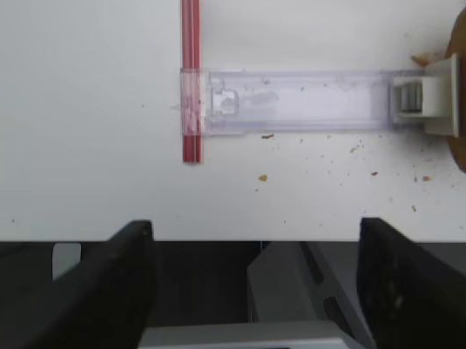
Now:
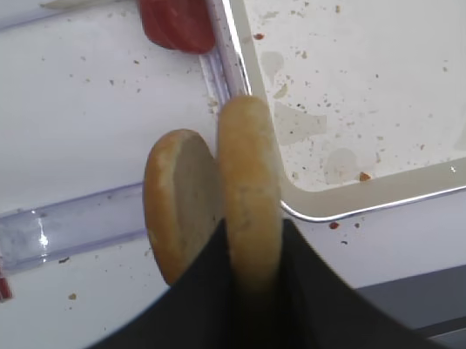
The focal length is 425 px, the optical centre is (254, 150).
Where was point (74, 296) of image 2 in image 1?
[265, 178]
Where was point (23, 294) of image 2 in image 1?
[214, 162]
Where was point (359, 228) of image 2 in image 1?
out of view
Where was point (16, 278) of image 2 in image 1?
[212, 144]
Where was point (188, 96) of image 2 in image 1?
out of view
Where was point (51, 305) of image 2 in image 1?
[238, 182]
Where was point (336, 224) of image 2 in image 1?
out of view
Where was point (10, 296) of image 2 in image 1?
[199, 161]
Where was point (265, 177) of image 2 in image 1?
moved
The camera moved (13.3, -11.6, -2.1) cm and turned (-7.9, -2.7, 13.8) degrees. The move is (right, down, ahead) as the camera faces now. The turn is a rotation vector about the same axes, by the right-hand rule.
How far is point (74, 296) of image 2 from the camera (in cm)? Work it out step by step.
Match in image 1: (265, 178)
Lens distortion: small
Corrected for the turn = (265, 178) rotated by (7.9, 2.7, -13.8) degrees = (284, 114)
Shift in x = 284 - 74 = 210 px
Pixels from centre = 284 - 254 = 30 px
Depth = (focal length * move right - pixels from centre * move ahead) / shift = (425 * 13.3 - 30 * (-2.1)) / 210 = (5652.5 - (-63)) / 210 = 5715.5 / 210 = 27.2 cm
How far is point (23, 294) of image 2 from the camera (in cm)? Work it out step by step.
Match in image 1: (214, 162)
Lens distortion: small
Corrected for the turn = (214, 162) rotated by (7.9, 2.7, -13.8) degrees = (231, 111)
Shift in x = 231 - 23 = 208 px
Pixels from centre = 231 - 254 = -23 px
Depth = (focal length * move right - pixels from centre * move ahead) / shift = (425 * 13.3 - (-23) * (-2.1)) / 208 = (5652.5 - 48.3) / 208 = 5604.2 / 208 = 26.9 cm
